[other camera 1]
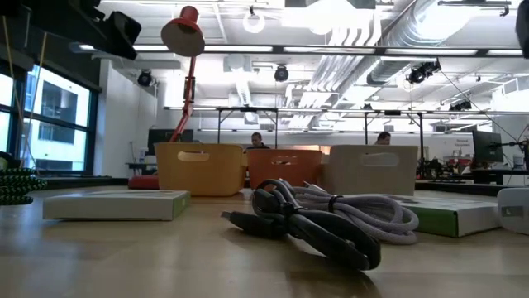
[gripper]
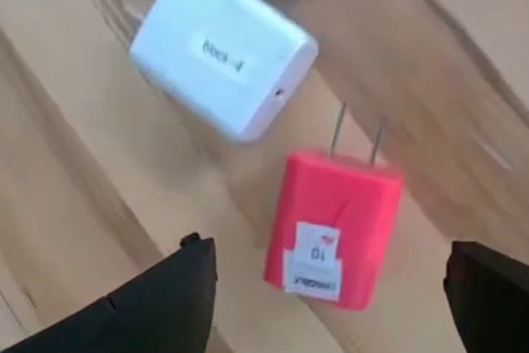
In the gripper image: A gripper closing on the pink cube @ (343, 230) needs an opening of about 3 cm.
